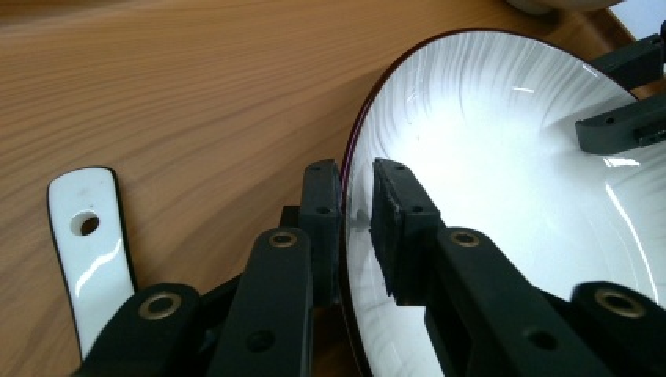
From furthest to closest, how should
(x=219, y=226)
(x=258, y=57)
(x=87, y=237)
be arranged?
(x=258, y=57) > (x=219, y=226) > (x=87, y=237)

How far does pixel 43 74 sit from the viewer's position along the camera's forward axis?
0.354 feet

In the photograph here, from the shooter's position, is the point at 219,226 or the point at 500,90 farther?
the point at 500,90

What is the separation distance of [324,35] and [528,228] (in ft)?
0.393

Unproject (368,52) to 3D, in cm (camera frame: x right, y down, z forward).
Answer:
(1.6, -6.2, 15.6)

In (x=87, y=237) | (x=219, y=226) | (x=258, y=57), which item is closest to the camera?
(x=87, y=237)

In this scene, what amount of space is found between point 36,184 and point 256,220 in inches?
2.48

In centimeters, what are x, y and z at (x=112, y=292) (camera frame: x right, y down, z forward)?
(-5.5, 2.6, 8.4)

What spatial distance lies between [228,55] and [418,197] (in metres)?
0.095

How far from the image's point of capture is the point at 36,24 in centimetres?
11.3

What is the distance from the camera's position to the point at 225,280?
0.340 ft

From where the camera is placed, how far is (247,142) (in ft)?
0.399

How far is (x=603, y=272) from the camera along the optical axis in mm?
143

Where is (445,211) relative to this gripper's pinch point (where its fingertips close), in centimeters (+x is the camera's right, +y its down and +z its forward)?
(3.2, 0.6, 1.4)

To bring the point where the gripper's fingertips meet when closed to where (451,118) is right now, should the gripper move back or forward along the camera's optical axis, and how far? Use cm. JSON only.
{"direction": "forward", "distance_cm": 3.1}

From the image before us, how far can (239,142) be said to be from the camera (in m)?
0.121

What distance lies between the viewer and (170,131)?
0.114 metres

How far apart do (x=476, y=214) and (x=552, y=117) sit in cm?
7.2

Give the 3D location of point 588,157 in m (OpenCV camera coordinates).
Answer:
(0.123, -0.015, 0.163)

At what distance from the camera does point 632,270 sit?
147 millimetres

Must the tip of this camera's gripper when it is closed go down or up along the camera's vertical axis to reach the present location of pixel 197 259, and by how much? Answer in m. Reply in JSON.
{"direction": "down", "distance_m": 0.020}

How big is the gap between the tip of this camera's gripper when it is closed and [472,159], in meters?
0.058

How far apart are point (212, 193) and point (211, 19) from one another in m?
0.073

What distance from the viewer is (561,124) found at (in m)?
0.162

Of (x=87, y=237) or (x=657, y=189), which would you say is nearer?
(x=87, y=237)

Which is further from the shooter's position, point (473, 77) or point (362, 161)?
point (473, 77)

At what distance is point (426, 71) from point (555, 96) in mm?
74
